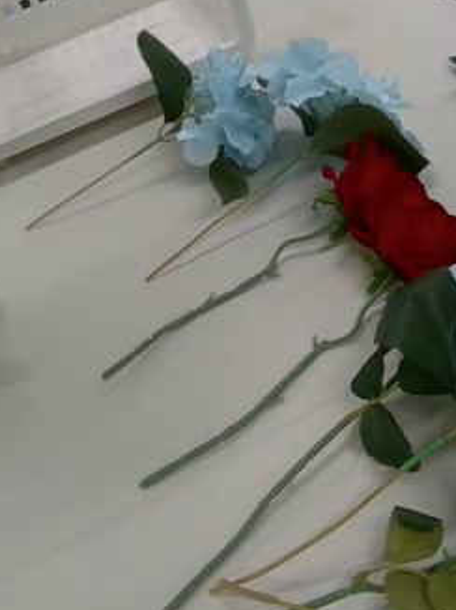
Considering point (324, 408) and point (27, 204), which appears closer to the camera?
point (324, 408)

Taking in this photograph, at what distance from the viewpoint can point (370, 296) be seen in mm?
585

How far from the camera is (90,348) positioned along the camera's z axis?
62.9cm

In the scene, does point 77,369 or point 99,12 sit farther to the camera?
point 99,12

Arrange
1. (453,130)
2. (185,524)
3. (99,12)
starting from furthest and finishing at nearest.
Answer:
(99,12) > (453,130) > (185,524)

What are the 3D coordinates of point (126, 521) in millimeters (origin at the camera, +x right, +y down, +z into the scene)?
(-69, 145, 520)

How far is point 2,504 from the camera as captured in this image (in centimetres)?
55.5

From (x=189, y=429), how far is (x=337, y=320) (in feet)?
0.461

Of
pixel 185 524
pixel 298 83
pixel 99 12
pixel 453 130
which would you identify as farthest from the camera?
pixel 99 12

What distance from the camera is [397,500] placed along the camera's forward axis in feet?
1.572

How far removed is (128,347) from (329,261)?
0.602 feet

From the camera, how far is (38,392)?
2.013ft

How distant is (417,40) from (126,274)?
426 millimetres

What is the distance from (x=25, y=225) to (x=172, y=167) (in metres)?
0.164

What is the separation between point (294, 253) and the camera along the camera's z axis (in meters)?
0.638

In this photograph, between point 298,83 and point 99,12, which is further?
point 99,12

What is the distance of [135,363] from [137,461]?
0.287ft

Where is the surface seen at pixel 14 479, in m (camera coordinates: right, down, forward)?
(-0.158, 0.128, 0.565)

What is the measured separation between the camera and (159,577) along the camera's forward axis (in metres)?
0.489

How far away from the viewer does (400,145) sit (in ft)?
1.950

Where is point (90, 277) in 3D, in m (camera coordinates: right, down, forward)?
(-0.127, -0.026, 0.685)

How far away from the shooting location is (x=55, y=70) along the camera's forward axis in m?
0.945

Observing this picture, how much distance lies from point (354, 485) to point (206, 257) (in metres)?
0.254
